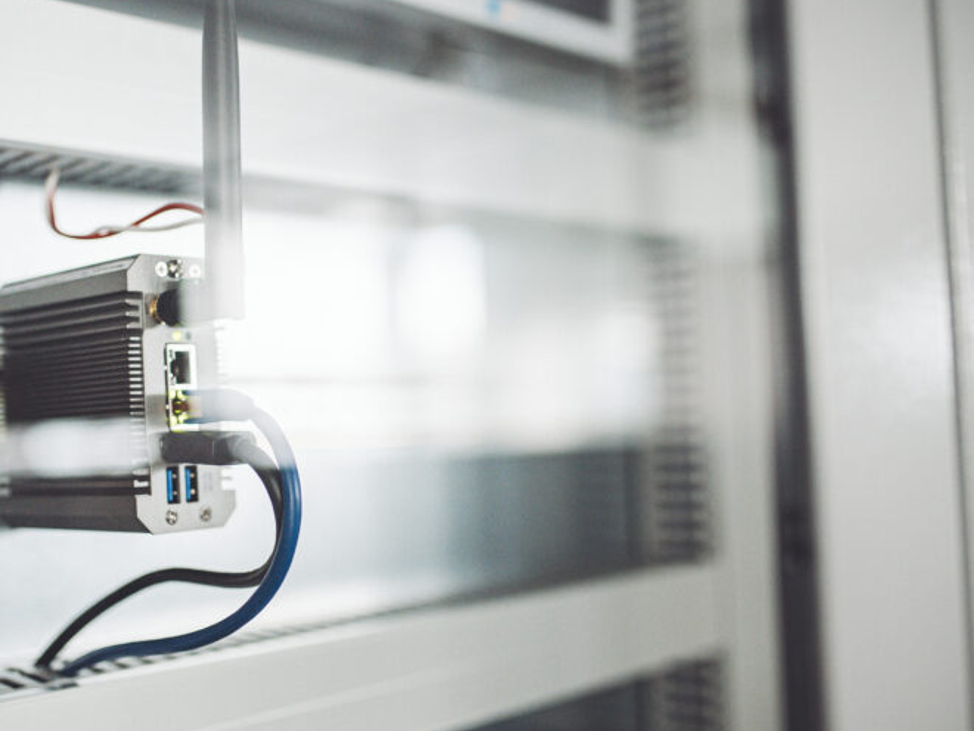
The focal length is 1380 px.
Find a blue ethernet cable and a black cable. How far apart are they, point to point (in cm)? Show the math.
Blue ethernet cable: at (276, 563), depth ≈ 46.1 cm
Black cable: at (179, 573), depth ≈ 48.3 cm
Offset across the image ≈ 3.6 cm
Depth offset = 48.3 - 46.1 = 2.2 cm
Total distance = √(offset across the image² + depth offset²) = √(3.6² + 2.2²) = 4.2 cm
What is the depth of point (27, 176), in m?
0.514
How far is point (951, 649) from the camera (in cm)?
57.7
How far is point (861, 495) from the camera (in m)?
0.616
